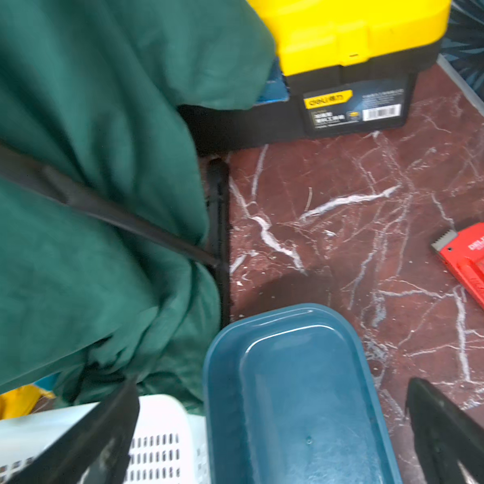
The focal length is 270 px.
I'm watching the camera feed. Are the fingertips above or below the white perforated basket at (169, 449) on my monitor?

Above

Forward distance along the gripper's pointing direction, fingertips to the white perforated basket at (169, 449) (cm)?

About 7.1 cm

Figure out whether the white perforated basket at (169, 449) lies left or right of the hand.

Left

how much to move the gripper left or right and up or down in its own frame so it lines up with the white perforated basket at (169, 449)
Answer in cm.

Left: 9.0 cm, down: 17.0 cm

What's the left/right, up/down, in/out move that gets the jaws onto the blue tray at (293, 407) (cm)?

Right: 2.2 cm, down: 20.6 cm, forward: 13.1 cm

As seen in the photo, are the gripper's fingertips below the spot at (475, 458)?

No

